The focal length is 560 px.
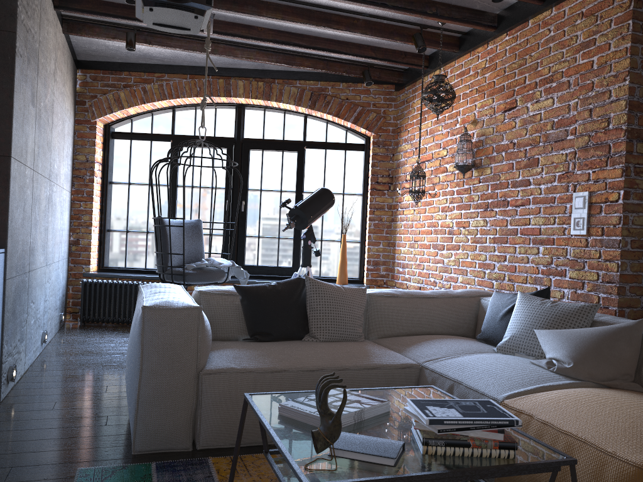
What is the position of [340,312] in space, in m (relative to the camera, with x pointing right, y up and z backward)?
(0.11, -0.39, -3.19)

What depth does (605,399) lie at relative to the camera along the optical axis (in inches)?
82.7

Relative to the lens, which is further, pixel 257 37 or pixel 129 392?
pixel 257 37

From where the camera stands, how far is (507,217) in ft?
13.3

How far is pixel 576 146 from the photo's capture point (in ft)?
11.2

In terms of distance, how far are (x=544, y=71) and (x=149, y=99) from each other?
12.8ft

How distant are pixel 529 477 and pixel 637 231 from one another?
1.76 m

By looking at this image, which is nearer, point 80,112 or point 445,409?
point 445,409

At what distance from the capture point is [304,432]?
1601mm

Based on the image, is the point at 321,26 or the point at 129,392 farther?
the point at 321,26

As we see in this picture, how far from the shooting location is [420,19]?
14.2 feet

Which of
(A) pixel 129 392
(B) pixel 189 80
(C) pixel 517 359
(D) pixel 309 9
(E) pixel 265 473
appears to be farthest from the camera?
(B) pixel 189 80

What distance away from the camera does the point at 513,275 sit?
3.93 m

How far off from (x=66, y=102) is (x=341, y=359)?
3.83 metres

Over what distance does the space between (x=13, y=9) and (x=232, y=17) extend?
6.04 ft

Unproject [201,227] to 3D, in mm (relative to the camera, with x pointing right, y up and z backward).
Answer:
(-1023, 146, -4737)

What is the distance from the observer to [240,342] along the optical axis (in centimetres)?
303

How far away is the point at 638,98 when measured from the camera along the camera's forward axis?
3097mm

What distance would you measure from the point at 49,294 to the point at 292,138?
4004 cm

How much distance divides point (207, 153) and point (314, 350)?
41756 millimetres

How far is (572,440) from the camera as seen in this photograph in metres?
1.84

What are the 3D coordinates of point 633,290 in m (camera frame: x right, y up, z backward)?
(1.74, -0.25, -3.11)

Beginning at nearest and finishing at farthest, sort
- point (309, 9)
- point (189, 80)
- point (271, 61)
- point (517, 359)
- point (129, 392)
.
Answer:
point (129, 392) < point (517, 359) < point (309, 9) < point (271, 61) < point (189, 80)
